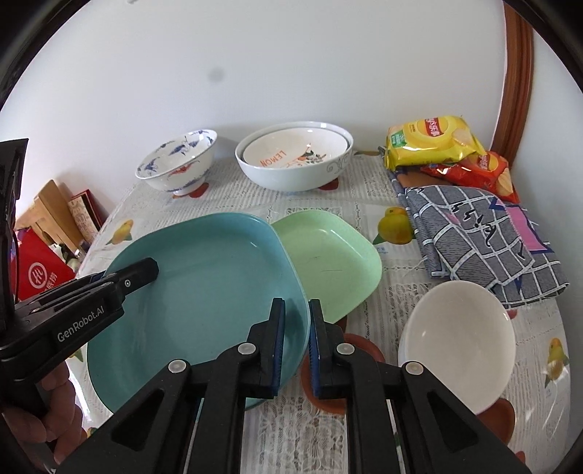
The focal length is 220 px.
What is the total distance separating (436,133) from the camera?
11.51 inches

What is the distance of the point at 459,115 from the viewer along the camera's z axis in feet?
1.147

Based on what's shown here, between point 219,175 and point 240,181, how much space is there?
0.070 metres

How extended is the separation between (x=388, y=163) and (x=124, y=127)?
642mm

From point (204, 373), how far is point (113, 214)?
54.5 cm

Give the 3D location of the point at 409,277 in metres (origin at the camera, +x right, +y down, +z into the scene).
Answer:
(0.134, 0.034, 0.241)

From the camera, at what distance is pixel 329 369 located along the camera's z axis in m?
0.069

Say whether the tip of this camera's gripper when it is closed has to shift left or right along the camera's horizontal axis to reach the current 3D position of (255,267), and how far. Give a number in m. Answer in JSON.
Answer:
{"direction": "left", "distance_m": 0.029}

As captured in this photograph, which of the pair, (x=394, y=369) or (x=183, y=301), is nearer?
(x=394, y=369)

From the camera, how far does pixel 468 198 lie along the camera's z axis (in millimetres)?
249

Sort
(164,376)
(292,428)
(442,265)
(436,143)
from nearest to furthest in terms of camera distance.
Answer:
(164,376)
(292,428)
(442,265)
(436,143)

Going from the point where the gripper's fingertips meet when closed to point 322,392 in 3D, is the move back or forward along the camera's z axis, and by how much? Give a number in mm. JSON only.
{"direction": "back", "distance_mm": 66}

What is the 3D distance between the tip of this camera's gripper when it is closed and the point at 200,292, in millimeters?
70

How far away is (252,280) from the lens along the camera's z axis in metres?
0.145

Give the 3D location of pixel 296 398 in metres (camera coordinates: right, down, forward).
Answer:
(0.000, 0.138, 0.175)

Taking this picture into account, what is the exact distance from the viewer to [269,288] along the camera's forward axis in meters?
0.140

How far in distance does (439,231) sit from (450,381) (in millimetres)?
166

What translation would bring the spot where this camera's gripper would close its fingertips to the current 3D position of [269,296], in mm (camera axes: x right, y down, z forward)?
(-18, -7, 8)

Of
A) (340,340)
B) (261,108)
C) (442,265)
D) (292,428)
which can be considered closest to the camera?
(340,340)

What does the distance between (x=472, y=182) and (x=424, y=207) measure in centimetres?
16.9

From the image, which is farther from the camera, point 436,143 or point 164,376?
point 436,143

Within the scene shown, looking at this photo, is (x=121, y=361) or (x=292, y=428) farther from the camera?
(x=292, y=428)

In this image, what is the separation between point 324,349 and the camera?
0.255 ft

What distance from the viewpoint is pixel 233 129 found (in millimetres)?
437

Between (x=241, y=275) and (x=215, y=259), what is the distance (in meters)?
0.026

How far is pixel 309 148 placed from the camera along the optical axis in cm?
41.1

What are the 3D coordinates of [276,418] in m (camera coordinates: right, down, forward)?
(-0.018, 0.156, 0.163)
